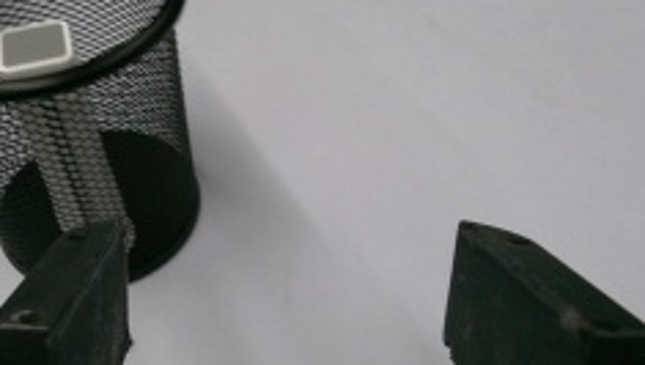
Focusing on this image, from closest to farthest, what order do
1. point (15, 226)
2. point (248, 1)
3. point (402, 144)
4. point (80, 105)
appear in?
point (80, 105) → point (15, 226) → point (402, 144) → point (248, 1)

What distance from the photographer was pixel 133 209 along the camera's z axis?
7.57 inches

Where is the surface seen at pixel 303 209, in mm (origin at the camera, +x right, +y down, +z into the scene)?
(-9, 11, 245)

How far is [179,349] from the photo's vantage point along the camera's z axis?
7.83 inches

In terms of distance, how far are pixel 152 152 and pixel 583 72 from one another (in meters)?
0.229

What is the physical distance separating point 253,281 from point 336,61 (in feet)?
0.451

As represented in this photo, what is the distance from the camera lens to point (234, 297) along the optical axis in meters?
0.215

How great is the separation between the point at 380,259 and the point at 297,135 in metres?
0.073

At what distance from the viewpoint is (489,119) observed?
291 millimetres

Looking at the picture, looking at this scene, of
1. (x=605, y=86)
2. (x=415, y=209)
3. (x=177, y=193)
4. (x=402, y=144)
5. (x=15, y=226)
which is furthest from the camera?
(x=605, y=86)

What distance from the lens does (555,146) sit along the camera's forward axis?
0.924ft

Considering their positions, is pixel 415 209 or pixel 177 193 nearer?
pixel 177 193

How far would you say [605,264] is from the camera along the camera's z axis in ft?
0.788

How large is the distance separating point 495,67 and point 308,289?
0.537ft

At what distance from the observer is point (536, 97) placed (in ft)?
0.997

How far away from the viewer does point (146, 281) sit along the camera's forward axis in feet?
0.707

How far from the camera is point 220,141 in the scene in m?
0.267

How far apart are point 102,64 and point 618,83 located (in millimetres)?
258

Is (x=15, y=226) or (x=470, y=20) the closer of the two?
(x=15, y=226)

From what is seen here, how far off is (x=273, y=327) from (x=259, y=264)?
27mm

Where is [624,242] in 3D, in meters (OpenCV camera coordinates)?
(0.114, 0.024, 0.248)

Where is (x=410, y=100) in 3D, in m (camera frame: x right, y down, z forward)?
(0.040, -0.039, 0.296)
